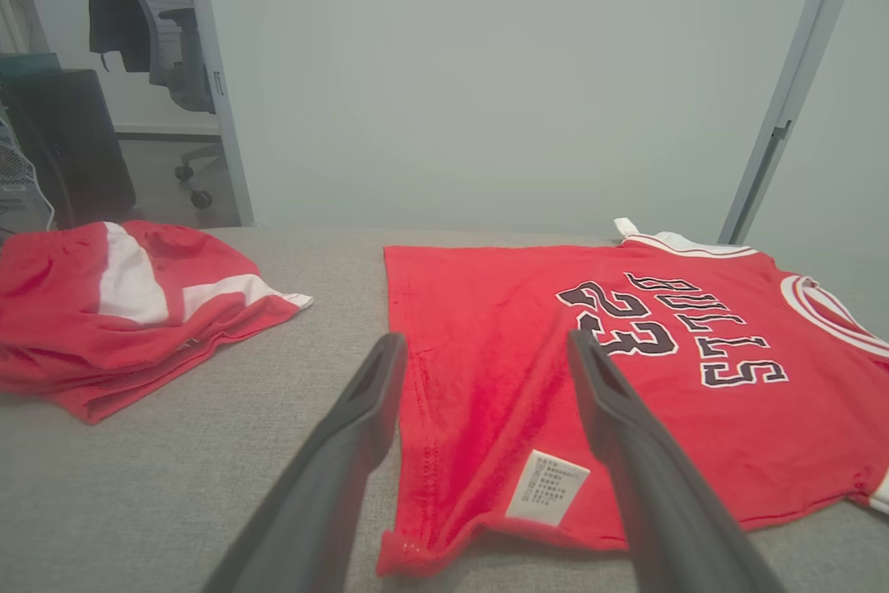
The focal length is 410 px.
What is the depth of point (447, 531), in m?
0.171
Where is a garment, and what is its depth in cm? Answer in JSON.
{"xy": [111, 301], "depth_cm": 23.9}
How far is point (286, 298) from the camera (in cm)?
30.1
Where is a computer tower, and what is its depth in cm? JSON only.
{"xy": [53, 101], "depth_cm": 99.0}
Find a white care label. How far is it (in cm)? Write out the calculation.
Location: (550, 478)
Endpoints: (518, 480), (571, 502)
Size in pixels = sqrt((571 - 518)^2 + (502 - 480)^2) = 57 px
Real size: about 2.4 cm
Distance = focal length * real size / size in pixels = 410 * 2.4 / 57 = 17.3 cm
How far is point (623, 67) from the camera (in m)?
0.657
